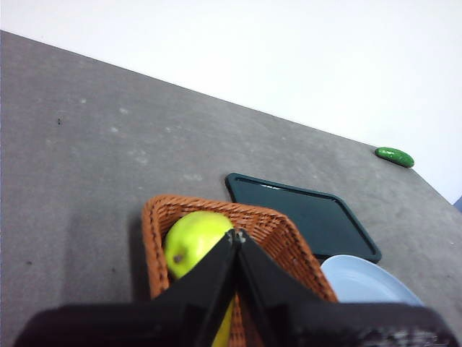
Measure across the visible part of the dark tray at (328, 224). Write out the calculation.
Actual span ≈ 25.1 cm
Edge pixels: (254, 178), (378, 261)
Apparent span = √((378 - 254)² + (261 - 178)²) = 149 px
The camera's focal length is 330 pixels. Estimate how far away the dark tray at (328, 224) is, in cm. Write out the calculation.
Depth = focal length · actual span / apparent span = 330 · 25.1 / 149 = 55.6 cm
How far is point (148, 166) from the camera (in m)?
0.485
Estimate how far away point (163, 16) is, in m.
0.679
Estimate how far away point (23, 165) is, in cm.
38.1
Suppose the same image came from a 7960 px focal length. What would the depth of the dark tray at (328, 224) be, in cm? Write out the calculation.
Depth = focal length · actual span / apparent span = 7960 · 25.1 / 149 = 1340.9 cm
